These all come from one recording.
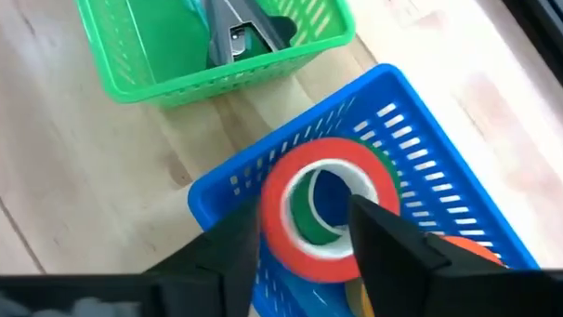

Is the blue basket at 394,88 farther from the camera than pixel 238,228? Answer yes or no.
Yes.

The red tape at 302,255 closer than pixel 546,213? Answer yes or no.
Yes.

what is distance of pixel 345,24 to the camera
Approx. 132 mm.

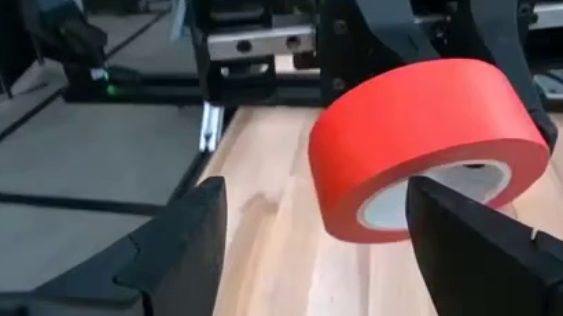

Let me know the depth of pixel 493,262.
Approx. 73 mm.

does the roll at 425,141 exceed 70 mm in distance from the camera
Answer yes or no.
Yes.

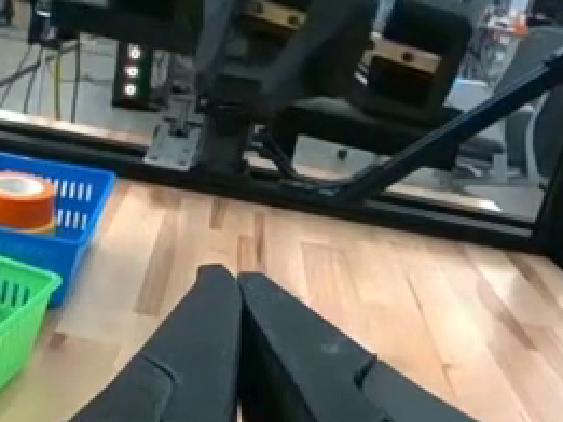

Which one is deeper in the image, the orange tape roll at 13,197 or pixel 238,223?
Pixel 238,223.

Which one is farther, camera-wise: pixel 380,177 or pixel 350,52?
Pixel 380,177.

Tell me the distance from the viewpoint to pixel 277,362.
Approx. 80 mm.

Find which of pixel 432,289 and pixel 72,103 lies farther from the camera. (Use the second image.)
Pixel 72,103.

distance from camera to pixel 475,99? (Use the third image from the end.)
Approx. 218 mm.

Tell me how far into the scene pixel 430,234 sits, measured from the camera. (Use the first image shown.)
Approx. 76 mm.

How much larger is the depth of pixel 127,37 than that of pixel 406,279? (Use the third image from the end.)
Approx. 91 mm.

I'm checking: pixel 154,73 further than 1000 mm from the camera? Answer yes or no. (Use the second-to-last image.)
No.

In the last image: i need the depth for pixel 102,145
Approx. 783 mm.

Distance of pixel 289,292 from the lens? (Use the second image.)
Approx. 360 mm.

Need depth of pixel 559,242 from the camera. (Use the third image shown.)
Approx. 808 mm.

